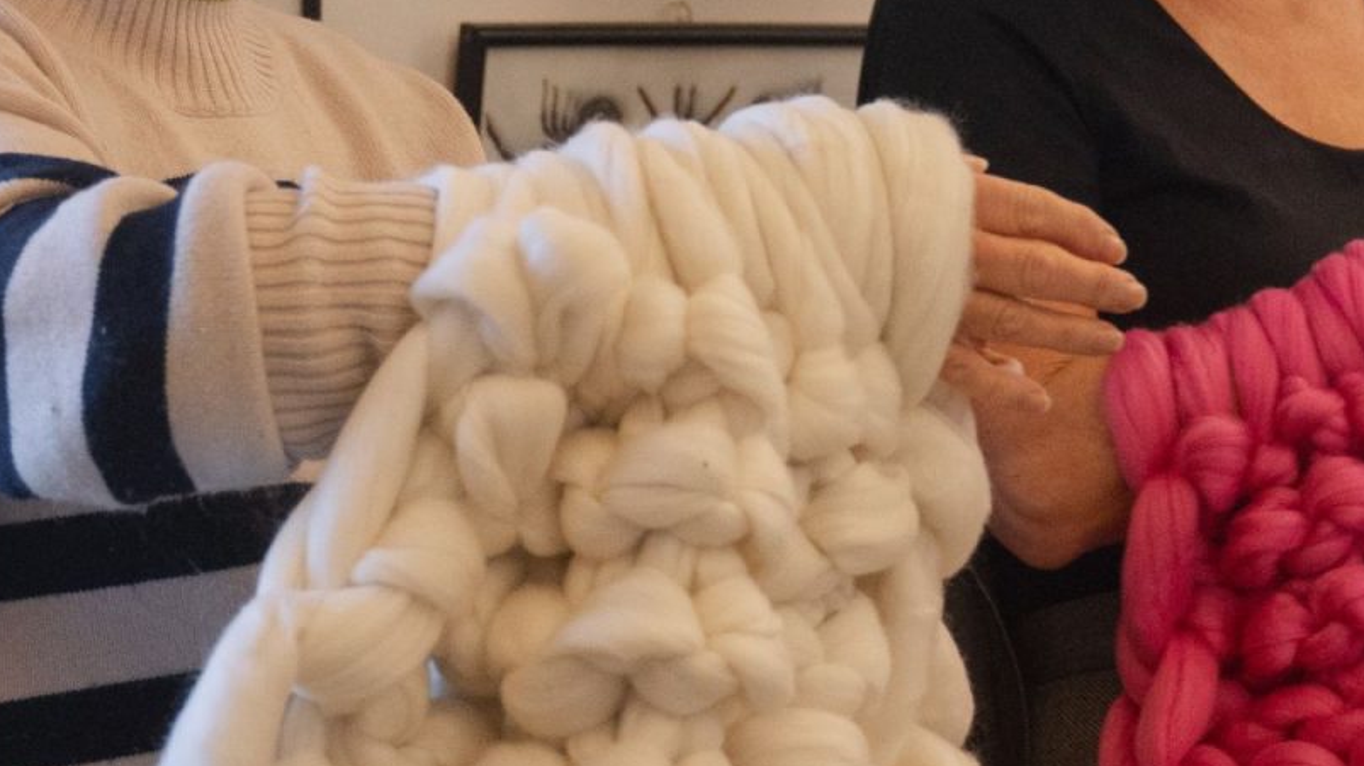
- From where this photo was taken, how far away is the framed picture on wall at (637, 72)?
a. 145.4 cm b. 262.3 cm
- b. 262.3 cm
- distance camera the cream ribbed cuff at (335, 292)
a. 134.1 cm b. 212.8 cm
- a. 134.1 cm
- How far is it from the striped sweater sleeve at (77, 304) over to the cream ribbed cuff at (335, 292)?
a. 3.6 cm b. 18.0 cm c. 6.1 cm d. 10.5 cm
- d. 10.5 cm
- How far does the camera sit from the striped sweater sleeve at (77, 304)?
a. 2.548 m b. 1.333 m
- b. 1.333 m
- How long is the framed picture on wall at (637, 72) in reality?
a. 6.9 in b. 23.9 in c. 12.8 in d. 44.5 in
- c. 12.8 in
